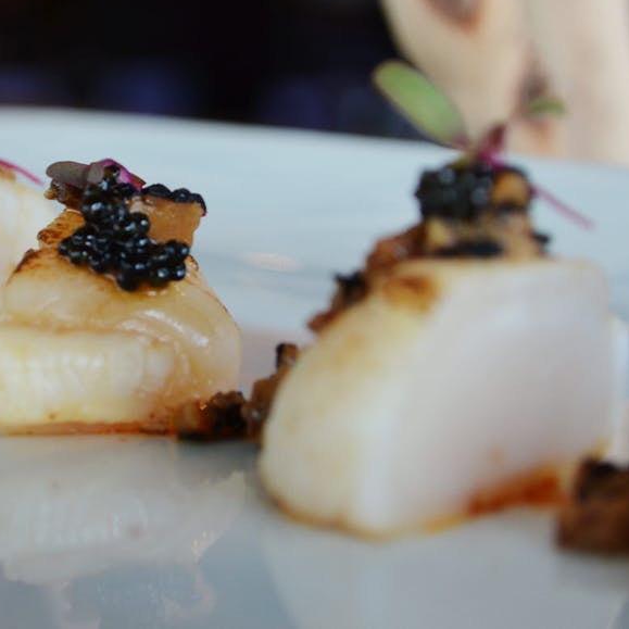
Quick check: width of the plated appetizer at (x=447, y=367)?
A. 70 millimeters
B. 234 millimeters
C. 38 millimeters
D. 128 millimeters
C. 38 millimeters

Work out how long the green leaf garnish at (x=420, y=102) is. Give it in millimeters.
13 millimeters

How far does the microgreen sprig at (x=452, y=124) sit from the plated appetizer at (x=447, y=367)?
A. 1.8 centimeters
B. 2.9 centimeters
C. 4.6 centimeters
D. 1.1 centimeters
B. 2.9 centimeters

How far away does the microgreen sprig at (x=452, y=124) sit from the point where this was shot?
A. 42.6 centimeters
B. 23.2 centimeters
B. 23.2 centimeters

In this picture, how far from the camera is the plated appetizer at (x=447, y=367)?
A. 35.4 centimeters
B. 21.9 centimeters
B. 21.9 centimeters

